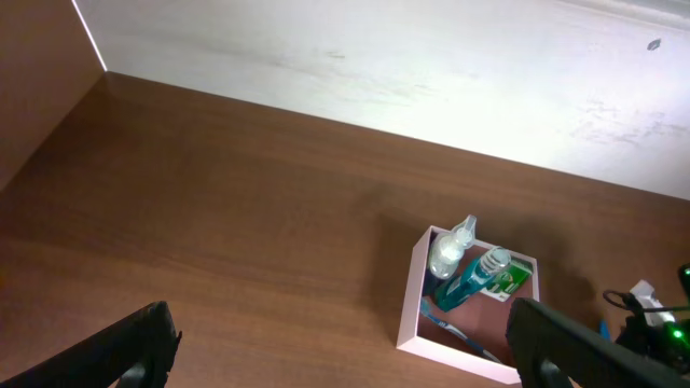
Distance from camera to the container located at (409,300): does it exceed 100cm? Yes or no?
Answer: No
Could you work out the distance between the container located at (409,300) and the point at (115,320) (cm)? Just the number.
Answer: 45.4
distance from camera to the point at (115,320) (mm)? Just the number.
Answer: 520
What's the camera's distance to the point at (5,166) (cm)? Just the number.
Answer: 59.9
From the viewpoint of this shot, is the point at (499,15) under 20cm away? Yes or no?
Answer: No
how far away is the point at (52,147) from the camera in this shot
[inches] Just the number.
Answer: 26.1
